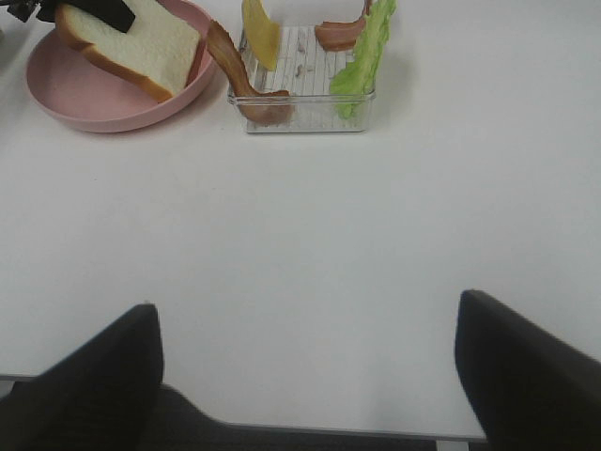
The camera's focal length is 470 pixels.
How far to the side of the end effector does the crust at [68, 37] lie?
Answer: Left by 19.6 cm.
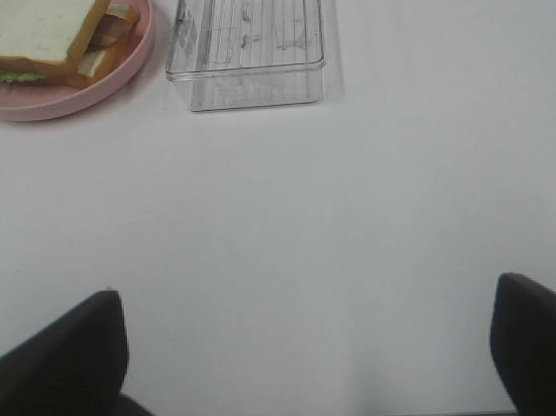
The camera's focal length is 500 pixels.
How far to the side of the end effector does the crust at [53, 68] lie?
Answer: Left by 20.6 cm.
